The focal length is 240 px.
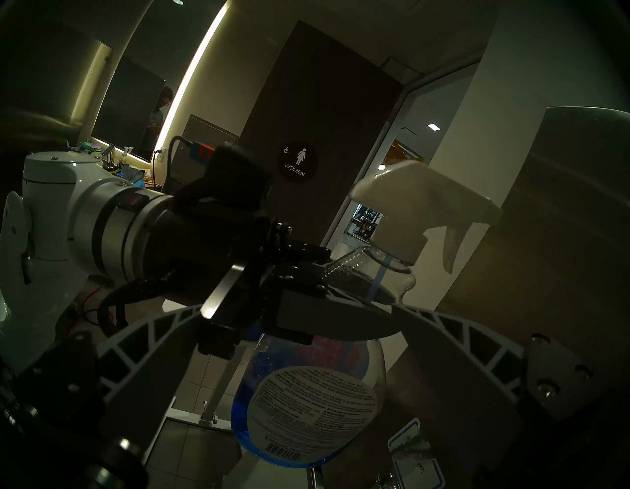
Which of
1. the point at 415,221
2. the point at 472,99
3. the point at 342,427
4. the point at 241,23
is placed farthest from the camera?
the point at 241,23

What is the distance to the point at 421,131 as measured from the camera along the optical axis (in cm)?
308.6

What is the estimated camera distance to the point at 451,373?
0.066 m

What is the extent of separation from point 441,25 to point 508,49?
1277 mm

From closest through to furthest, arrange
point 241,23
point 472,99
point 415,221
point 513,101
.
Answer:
point 415,221, point 513,101, point 472,99, point 241,23

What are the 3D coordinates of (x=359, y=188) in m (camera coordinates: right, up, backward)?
(0.029, 0.033, -0.143)

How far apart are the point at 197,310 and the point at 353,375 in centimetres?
11.1

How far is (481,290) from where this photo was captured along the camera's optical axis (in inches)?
9.63

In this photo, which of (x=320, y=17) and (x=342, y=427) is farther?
(x=320, y=17)

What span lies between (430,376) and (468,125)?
21.71 inches

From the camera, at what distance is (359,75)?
1.591 meters

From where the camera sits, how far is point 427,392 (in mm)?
248

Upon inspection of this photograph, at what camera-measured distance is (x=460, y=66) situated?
3.586 ft

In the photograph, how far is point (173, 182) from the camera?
184.2cm

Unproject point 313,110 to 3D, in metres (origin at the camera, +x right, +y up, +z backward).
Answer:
(0.019, 0.925, -1.626)

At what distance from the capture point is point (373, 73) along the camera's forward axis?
159.8 cm

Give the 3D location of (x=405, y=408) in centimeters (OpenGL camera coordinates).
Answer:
(11.5, -20.1, -26.4)

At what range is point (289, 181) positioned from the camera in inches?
69.46

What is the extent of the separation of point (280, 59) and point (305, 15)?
49.8cm

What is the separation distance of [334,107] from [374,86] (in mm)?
345

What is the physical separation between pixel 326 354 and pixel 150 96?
2335 mm

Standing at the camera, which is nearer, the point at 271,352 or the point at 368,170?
the point at 271,352
